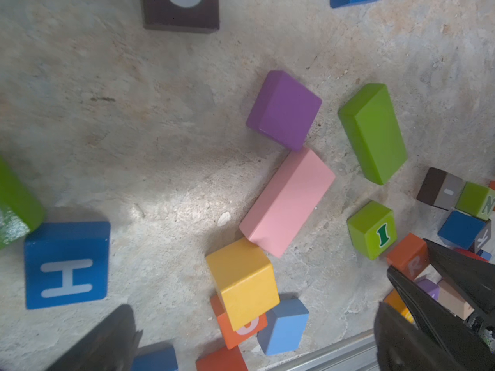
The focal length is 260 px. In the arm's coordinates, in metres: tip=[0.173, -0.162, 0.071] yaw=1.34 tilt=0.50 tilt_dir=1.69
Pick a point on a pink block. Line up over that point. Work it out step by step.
Pink block: pixel (288, 201)
Where the gripper would land: (207, 229)
Error right in the image ≈ 0.042 m
Error up in the image ≈ 0.013 m
Image right, in the arm's axes = (cos(yaw), sin(yaw)) = (cos(1.34), sin(1.34)) = (0.229, 0.973)
Image up, in the arm's axes = (-sin(yaw), cos(yaw)) = (-0.973, 0.229)
Move = error right × image right + error up × image up = 0.042 × (0.229, 0.973) + 0.013 × (-0.973, 0.229) = (-0.003, 0.044) m
Goal = tip + move = (0.173, -0.162) + (-0.003, 0.044) = (0.170, -0.118) m
Distance to move = √((-0.003)² + 0.044²) = 0.044 m
Lined up before moving (within 0.02 m)? 0.044 ≥ 0.02, so no
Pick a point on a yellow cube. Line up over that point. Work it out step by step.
Yellow cube: pixel (243, 282)
Where the gripper would land: (207, 229)
Error right in the image ≈ 0.009 m
Error up in the image ≈ -0.015 m
Image right, in the arm's axes = (cos(yaw), sin(yaw)) = (cos(1.34), sin(1.34)) = (0.229, 0.973)
Image up, in the arm's axes = (-sin(yaw), cos(yaw)) = (-0.973, 0.229)
Move = error right × image right + error up × image up = 0.009 × (0.229, 0.973) + (-0.015) × (-0.973, 0.229) = (0.017, 0.005) m
Goal = tip + move = (0.173, -0.162) + (0.017, 0.005) = (0.190, -0.157) m
Distance to move = √(0.017² + 0.005²) = 0.018 m
Lined up before moving (within 0.02 m)? 0.018 < 0.02, so yes
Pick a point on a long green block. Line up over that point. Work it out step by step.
Long green block: pixel (373, 132)
Where the gripper would land: (207, 229)
Error right in the image ≈ 0.103 m
Error up in the image ≈ 0.046 m
Image right, in the arm's axes = (cos(yaw), sin(yaw)) = (cos(1.34), sin(1.34)) = (0.229, 0.973)
Image up, in the arm's axes = (-sin(yaw), cos(yaw)) = (-0.973, 0.229)
Move = error right × image right + error up × image up = 0.103 × (0.229, 0.973) + 0.046 × (-0.973, 0.229) = (-0.021, 0.111) m
Goal = tip + move = (0.173, -0.162) + (-0.021, 0.111) = (0.152, -0.051) m
Distance to move = √((-0.021)² + 0.111²) = 0.113 m
Lined up before moving (within 0.02 m)? 0.113 ≥ 0.02, so no
